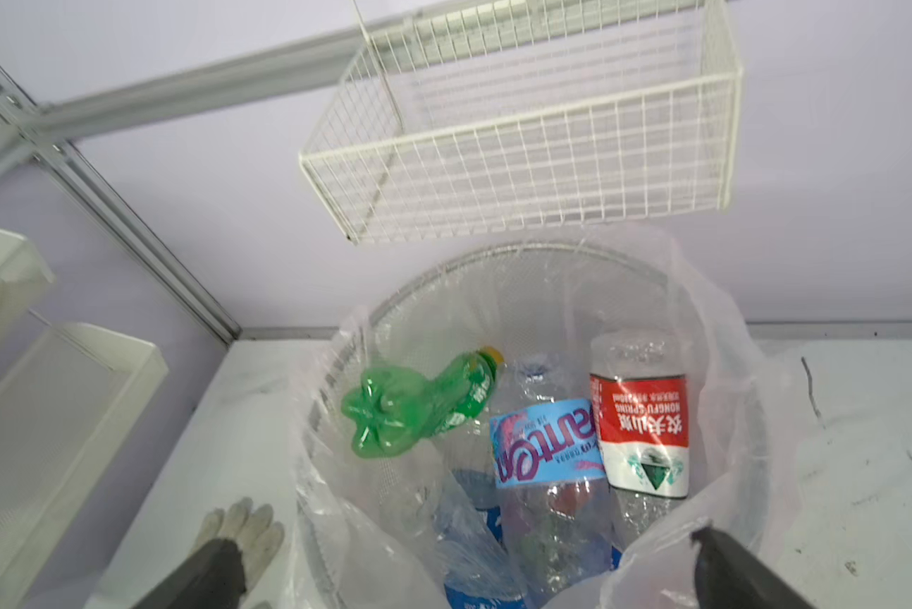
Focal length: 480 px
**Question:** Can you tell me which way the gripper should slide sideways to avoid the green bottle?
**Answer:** Right

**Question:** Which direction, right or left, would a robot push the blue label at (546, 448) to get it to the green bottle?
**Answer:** Left

